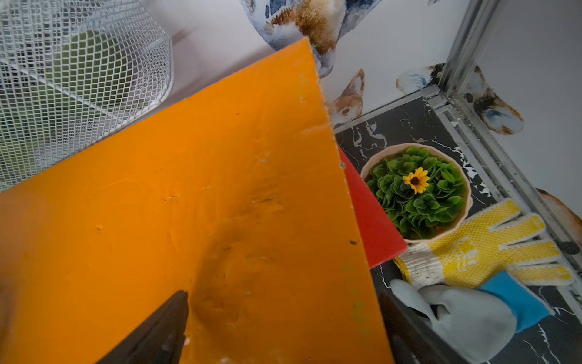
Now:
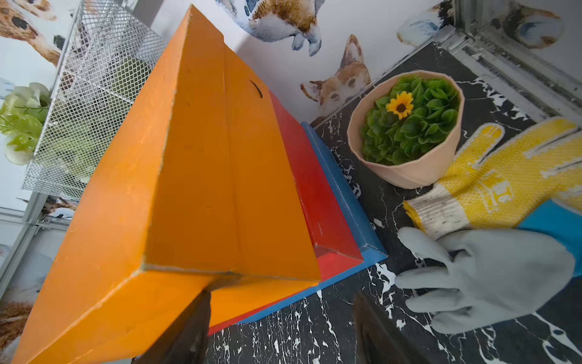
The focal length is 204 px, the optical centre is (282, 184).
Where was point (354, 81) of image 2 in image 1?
[348, 111]
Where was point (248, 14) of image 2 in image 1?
[268, 15]
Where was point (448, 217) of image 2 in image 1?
[431, 274]
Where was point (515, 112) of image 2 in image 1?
[482, 187]
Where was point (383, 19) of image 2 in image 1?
[391, 64]
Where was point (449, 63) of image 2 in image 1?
[435, 124]
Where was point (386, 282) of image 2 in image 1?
hidden
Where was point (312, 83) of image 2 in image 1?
hidden
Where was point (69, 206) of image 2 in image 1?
out of view
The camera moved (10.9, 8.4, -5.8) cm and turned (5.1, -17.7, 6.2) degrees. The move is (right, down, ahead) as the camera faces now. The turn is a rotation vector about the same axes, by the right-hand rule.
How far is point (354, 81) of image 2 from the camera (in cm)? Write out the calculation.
Match in image 1: (348, 111)
Lens distortion: small, but non-square pixels can throw off triangulation
Estimated depth ≈ 49.0 cm
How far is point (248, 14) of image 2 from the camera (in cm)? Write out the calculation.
Match in image 1: (268, 15)
Lens distortion: small, but non-square pixels can throw off triangulation
Estimated depth ≈ 36.5 cm
